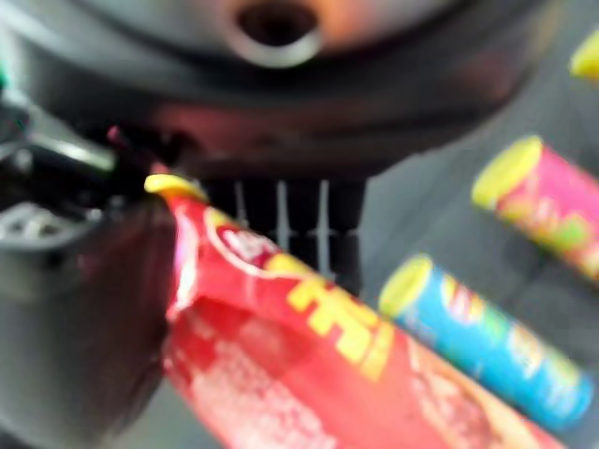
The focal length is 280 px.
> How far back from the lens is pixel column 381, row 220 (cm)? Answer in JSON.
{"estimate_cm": 42.6}
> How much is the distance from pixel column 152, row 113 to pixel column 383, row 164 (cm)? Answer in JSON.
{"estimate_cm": 5.1}
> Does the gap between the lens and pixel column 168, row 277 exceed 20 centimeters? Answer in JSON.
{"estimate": false}
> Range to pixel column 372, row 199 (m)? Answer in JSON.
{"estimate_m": 0.427}
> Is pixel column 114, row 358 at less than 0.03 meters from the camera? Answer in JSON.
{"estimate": false}
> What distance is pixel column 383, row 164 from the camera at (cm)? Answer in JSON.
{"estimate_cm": 6.9}
